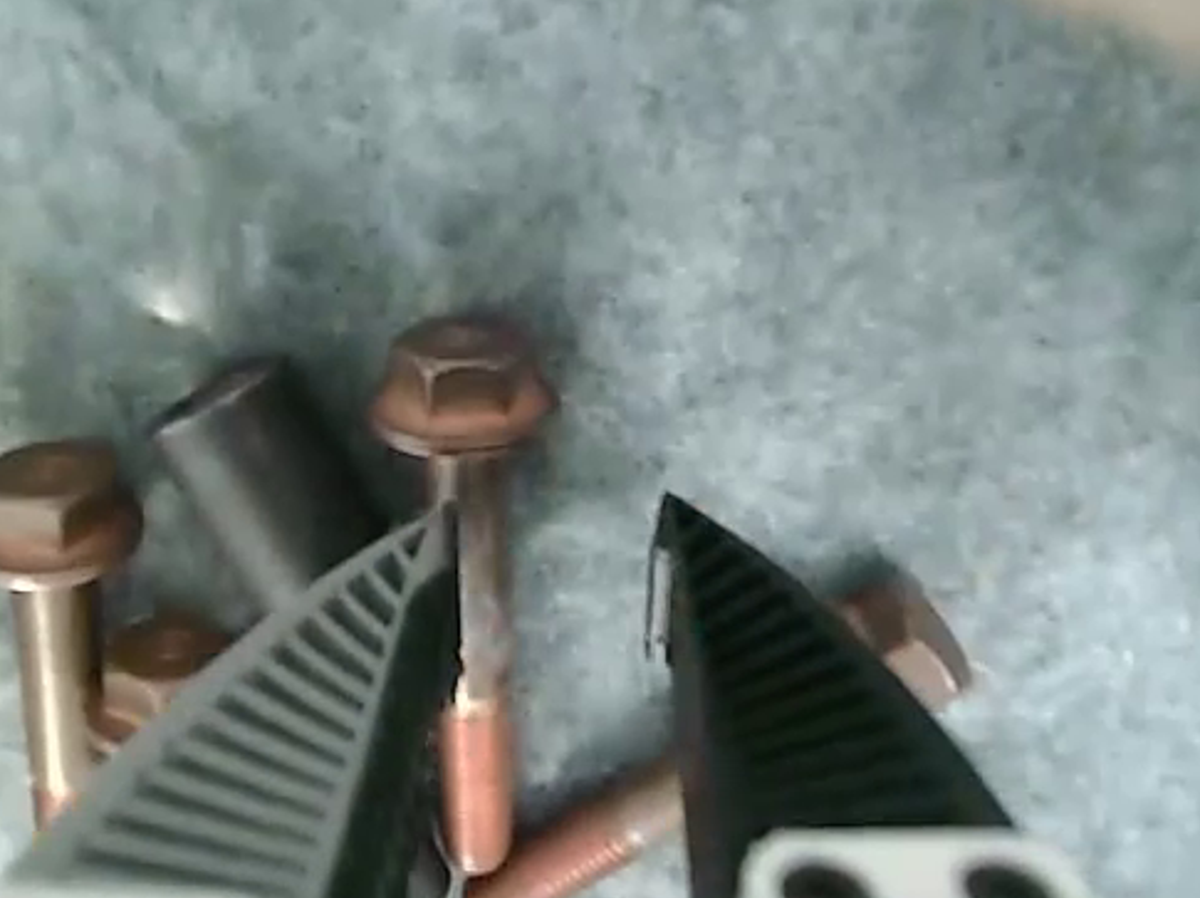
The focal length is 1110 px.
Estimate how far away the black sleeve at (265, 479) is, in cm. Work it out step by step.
Physical size: about 1.7 cm
Opposite edges: (204, 522), (330, 434)
Apparent size = sqrt((330 - 204)^2 + (522 - 434)^2) = 154 px
Distance from the camera = focal length * physical size / apparent size = 1110 * 1.7 / 154 = 12.3 cm
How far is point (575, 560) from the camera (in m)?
0.14
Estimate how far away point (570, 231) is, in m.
0.12
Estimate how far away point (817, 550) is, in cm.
13.2
